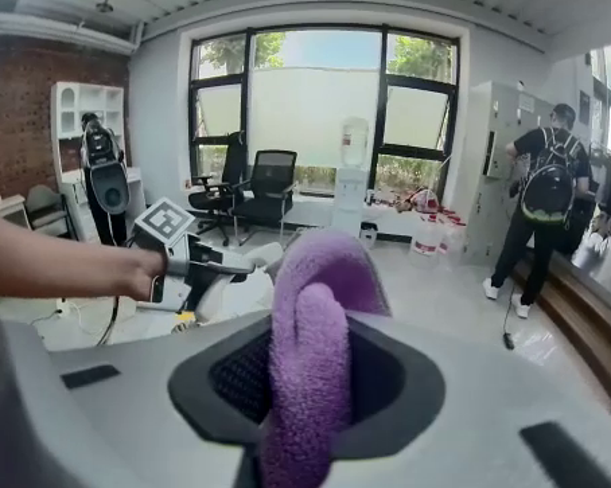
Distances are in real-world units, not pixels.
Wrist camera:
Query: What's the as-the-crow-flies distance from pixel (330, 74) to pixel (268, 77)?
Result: 81 cm
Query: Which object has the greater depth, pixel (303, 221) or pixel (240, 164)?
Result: Pixel (303, 221)
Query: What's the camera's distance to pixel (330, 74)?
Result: 191 cm
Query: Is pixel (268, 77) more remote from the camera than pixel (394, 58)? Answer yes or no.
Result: Yes
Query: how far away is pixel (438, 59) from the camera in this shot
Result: 154 cm
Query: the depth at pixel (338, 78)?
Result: 192 cm
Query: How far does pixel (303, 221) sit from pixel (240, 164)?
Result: 99 cm
